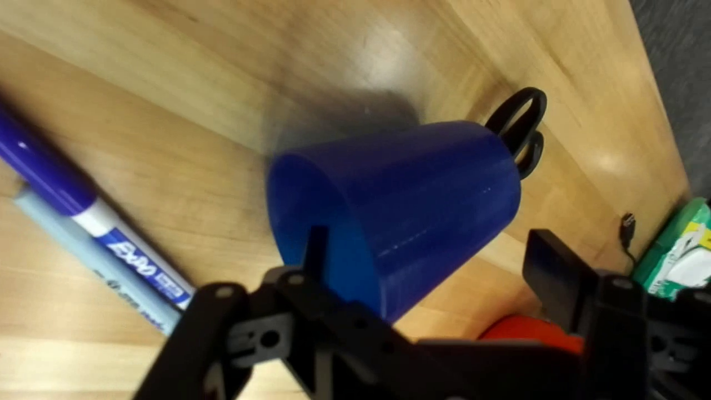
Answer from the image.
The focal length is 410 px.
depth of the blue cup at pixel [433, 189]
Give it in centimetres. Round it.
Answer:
approx. 15 cm
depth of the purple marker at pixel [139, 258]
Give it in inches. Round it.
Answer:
approx. 6 in
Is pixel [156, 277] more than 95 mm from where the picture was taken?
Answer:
yes
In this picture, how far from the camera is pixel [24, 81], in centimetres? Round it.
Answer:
approx. 12 cm
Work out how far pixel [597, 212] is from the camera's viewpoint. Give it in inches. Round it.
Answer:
approx. 15 in
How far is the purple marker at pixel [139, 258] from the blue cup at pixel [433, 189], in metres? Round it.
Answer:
approx. 0.12 m
